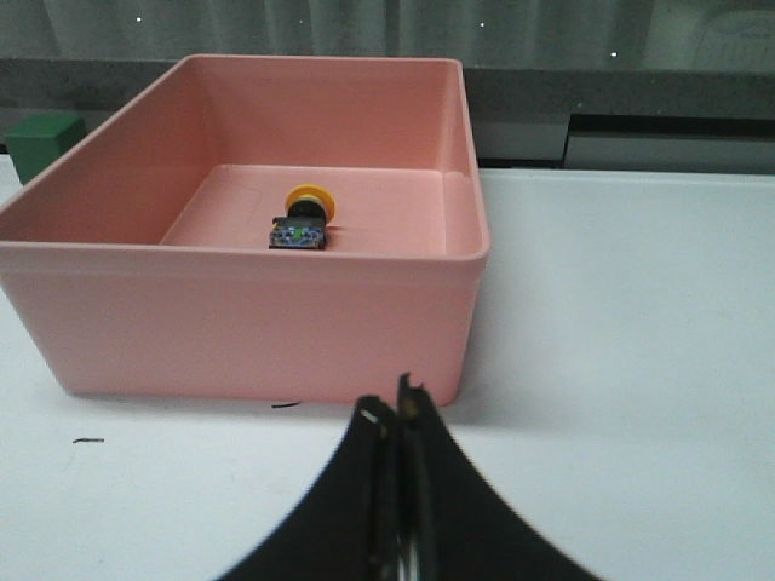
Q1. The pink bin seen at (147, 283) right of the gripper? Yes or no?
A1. No.

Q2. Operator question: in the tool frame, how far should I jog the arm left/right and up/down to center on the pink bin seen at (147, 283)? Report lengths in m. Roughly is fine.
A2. 0.11 to the left, 0.03 down

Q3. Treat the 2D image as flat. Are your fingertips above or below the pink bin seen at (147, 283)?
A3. Below.

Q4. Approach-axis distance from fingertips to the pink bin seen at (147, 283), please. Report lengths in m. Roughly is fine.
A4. 0.16

